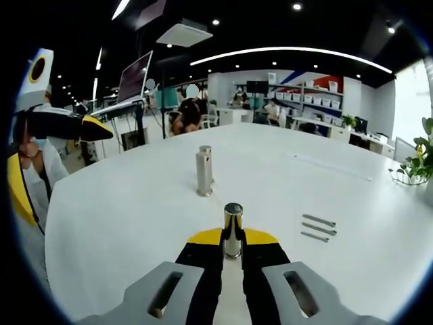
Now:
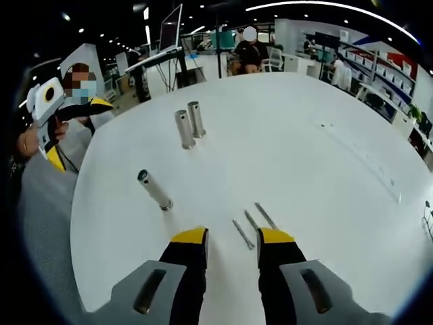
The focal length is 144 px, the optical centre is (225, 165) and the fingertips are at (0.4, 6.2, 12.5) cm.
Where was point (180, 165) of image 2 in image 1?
[208, 211]
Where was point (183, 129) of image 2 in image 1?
[203, 173]
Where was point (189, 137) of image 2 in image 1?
[207, 183]
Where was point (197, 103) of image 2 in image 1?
[210, 148]
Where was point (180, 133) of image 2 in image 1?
[198, 178]
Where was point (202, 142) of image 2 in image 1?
[216, 189]
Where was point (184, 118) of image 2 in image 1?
[208, 160]
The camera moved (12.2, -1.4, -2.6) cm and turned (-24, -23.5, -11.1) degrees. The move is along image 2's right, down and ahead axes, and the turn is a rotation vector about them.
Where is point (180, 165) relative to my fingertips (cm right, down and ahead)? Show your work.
Same point in image 1: (208, 211)
Lens distortion: small
Corrected for the turn = (208, 211) rotated by (24, 23.5, 11.1) degrees = (266, 151)
Shift in x = 266 - 180 = 86 px
Pixels from centre = 266 - 225 = 41 px
Depth = (focal length * move right - pixels from centre * move ahead) / shift = (144 * 12.2 - 41 * (-2.6)) / 86 = (1756.8 - (-106.6)) / 86 = 1863.4 / 86 = 21.7 cm
Right of the camera ~ -7.0 cm
Down from the camera ~ 0.0 cm
Offset = (right, down, depth) - fingertips = (-7.0, 0.0, 21.7) - (0.4, 6.2, 12.5) = (-7.4, -6.2, 9.2) cm
Is that point where the fingertips would close? no
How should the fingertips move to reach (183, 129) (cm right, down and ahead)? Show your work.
Same point in image 1: (203, 173)
Lens distortion: small
Corrected for the turn = (203, 173) rotated by (24, 23.5, 11.1) degrees = (269, 110)
Shift in x = 269 - 183 = 86 px
Pixels from centre = 269 - 225 = 44 px
Depth = (focal length * move right - pixels from centre * move ahead) / shift = (144 * 12.2 - 44 * (-2.6)) / 86 = (1756.8 - (-114.4)) / 86 = 1871.2 / 86 = 21.8 cm
Right of the camera ~ -6.7 cm
Down from the camera ~ -5.7 cm
Offset = (right, down, depth) - fingertips = (-6.7, -5.7, 21.8) - (0.4, 6.2, 12.5) = (-7.1, -11.9, 9.3) cm
Is that point where the fingertips would close? no
